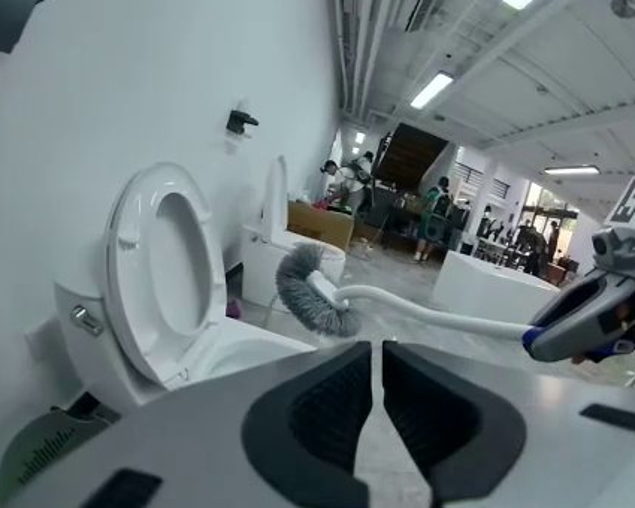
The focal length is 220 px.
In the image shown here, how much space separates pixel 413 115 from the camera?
390.3 centimetres

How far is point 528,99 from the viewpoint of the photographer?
69.44 inches

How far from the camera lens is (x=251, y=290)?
1543 millimetres

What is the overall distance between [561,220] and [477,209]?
2231 millimetres

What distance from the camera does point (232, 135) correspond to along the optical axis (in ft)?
3.833

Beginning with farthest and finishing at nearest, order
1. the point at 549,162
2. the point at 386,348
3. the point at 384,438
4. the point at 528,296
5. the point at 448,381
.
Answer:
the point at 549,162 > the point at 528,296 > the point at 384,438 > the point at 386,348 > the point at 448,381

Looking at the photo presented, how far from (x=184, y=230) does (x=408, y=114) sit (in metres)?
4.941

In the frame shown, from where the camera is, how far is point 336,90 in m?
3.278

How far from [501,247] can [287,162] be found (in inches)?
180.39

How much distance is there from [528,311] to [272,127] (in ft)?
9.997

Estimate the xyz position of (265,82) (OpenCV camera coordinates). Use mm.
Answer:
(-383, -1063, 1229)

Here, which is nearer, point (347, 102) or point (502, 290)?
point (502, 290)

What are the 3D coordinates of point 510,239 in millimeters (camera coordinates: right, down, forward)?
(4086, -238, 3702)

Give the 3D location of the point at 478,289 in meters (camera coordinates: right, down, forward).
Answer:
(1.495, 0.367, 1.769)

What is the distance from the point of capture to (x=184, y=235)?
1.844ft

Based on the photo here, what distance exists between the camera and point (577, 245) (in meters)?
2.970

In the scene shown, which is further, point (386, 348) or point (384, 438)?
point (384, 438)

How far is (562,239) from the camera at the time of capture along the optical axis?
323.8cm

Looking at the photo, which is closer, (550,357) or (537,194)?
(550,357)

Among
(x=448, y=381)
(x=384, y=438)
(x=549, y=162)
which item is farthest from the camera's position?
(x=549, y=162)

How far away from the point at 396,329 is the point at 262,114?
72.54 inches

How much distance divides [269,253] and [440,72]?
2760 mm

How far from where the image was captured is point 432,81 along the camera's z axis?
210.6 cm
